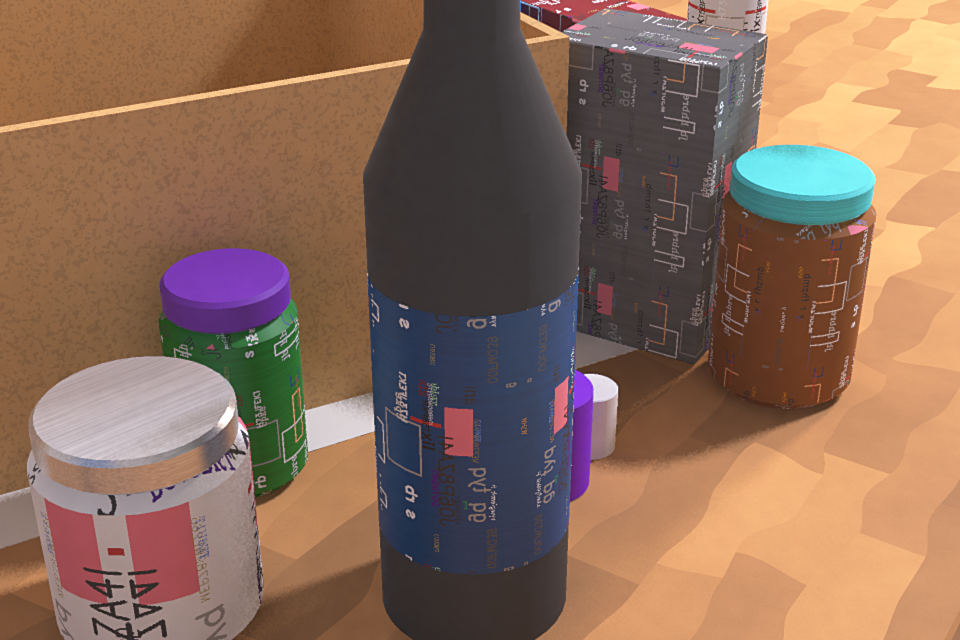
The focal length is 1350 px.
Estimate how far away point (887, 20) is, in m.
1.268
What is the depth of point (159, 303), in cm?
61.2
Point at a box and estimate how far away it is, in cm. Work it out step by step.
Position in the image: (656, 170)
Opposite edges: (632, 346), (666, 18)
Apparent size = √((666 − 632)² + (346 − 18)²) = 330 px
Physical size ≈ 17.3 cm
Distance = focal length × physical size / apparent size = 1350 × 17.3 / 330 = 70.8 cm
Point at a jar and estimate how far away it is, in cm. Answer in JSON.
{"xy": [246, 346], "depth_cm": 56.9}
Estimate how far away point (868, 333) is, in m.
0.745
